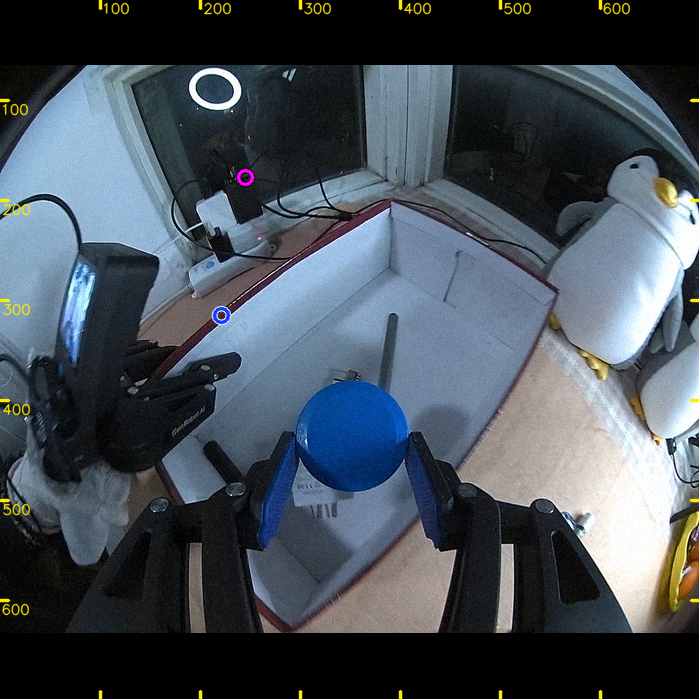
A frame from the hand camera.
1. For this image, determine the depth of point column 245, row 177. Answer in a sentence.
Its depth is about 26.5 cm.
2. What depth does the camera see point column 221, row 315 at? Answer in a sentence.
It's 17.9 cm away.
